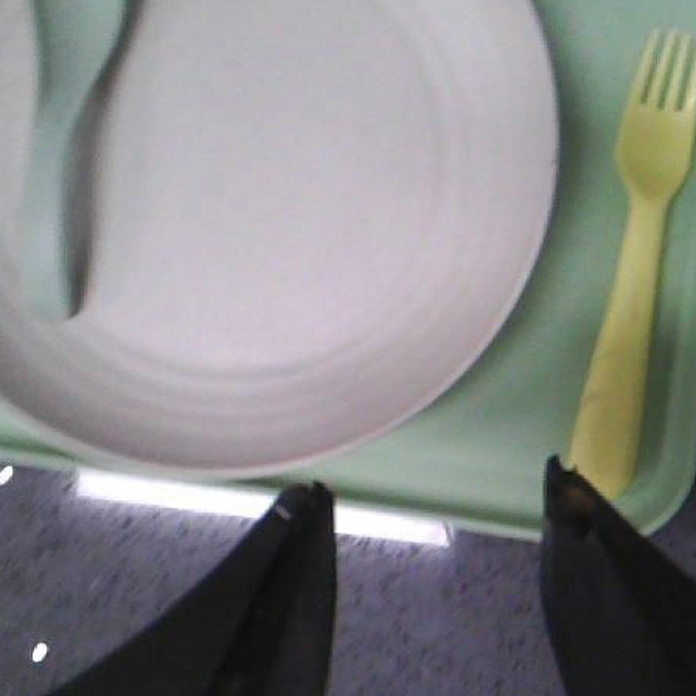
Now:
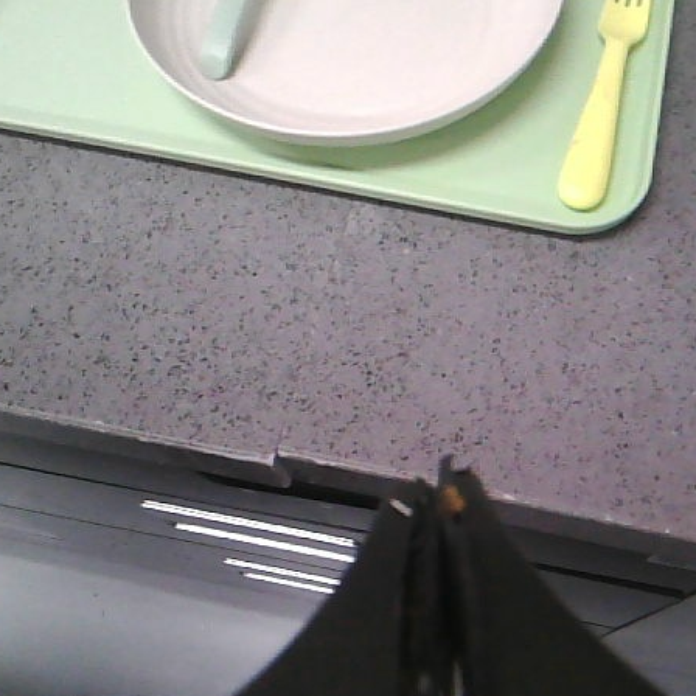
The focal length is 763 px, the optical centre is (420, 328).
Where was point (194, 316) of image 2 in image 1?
hidden
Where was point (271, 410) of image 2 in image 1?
out of view
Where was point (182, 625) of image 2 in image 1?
hidden
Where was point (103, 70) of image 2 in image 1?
out of view
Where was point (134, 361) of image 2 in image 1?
out of view
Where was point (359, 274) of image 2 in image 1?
hidden
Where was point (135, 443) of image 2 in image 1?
out of view
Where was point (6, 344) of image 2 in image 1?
out of view
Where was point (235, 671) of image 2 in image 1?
hidden
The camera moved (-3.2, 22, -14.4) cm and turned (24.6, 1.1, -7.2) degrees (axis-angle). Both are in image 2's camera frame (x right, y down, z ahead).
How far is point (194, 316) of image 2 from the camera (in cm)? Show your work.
In image 1: hidden, so can't triangulate
Estimated depth ≈ 33.9 cm
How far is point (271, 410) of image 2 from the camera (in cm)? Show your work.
In image 1: out of view, so can't triangulate
Estimated depth ≈ 31.9 cm
